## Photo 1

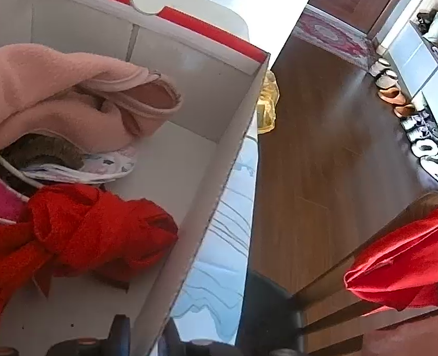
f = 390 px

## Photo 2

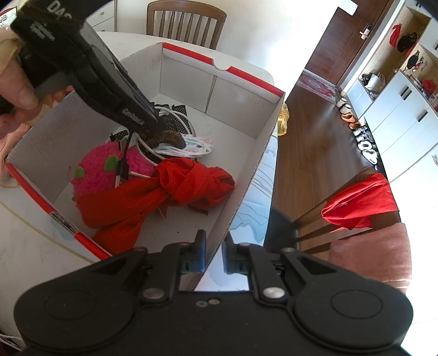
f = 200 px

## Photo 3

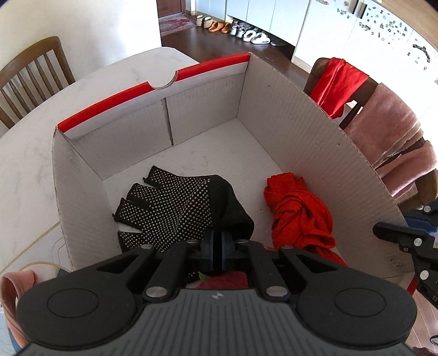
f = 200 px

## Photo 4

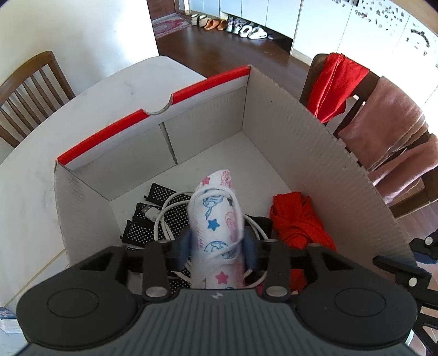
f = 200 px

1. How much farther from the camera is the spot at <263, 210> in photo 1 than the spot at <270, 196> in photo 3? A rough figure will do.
1.2 meters
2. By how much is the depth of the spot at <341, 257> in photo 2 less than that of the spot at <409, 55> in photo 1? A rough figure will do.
2.1 meters
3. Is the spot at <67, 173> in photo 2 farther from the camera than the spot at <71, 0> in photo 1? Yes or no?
No
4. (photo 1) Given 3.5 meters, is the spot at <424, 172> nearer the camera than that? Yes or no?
Yes
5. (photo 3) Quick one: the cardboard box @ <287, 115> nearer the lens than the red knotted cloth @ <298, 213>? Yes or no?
No
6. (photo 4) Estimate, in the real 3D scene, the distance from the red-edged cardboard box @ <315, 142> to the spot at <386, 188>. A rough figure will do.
Approximately 0.4 meters
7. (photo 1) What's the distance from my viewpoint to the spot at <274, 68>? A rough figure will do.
Approximately 2.0 meters
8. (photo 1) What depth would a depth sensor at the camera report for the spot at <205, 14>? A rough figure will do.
Approximately 0.5 meters
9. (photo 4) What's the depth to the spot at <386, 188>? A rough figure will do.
Approximately 0.4 meters
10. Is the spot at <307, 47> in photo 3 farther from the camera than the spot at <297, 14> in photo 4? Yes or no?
Yes
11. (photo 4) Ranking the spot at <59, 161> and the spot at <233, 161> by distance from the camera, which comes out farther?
The spot at <233, 161>
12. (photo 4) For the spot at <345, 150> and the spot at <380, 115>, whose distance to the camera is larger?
The spot at <380, 115>
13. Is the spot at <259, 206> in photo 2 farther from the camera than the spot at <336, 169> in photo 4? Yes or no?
Yes
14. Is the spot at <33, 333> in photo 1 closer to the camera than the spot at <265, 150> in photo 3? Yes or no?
Yes
